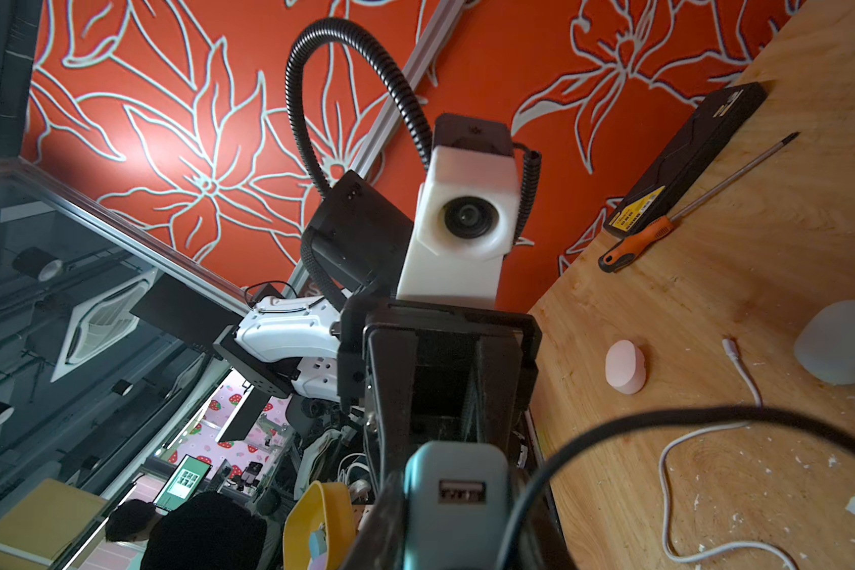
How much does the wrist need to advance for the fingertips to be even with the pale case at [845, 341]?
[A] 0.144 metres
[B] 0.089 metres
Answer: A
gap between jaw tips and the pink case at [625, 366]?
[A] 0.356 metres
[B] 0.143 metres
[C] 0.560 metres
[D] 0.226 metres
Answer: A
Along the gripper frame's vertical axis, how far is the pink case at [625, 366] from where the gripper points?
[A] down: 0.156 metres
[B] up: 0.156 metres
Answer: A
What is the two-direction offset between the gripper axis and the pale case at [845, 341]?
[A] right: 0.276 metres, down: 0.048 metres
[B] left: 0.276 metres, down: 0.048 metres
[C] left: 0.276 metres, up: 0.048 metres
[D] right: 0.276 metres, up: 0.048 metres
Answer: A
